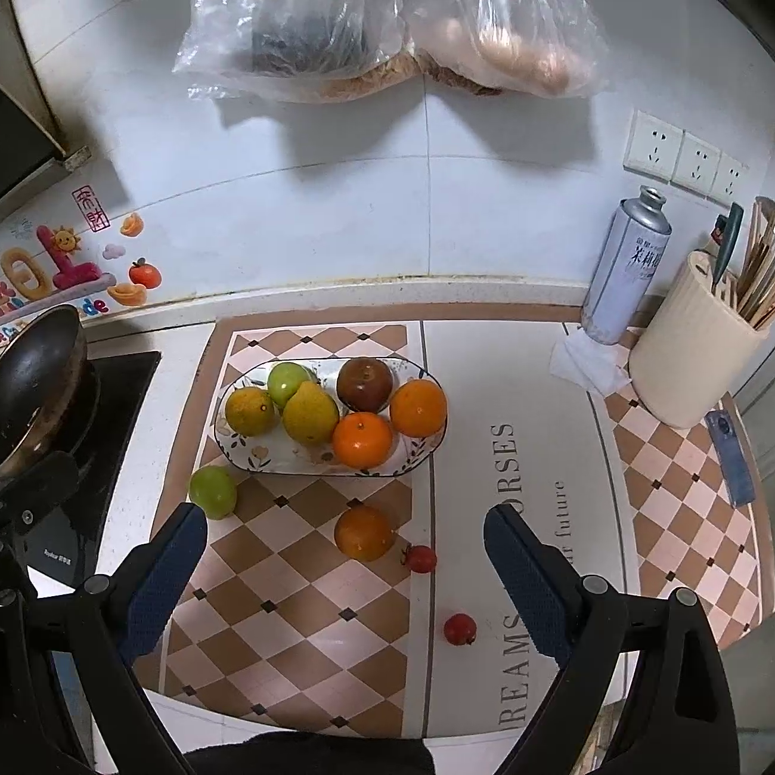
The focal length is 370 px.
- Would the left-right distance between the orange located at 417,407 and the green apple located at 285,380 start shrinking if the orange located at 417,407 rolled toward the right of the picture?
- No
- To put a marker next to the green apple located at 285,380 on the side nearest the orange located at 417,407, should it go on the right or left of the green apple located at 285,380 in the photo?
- Right
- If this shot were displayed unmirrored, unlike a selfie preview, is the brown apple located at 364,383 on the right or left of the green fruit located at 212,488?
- Right
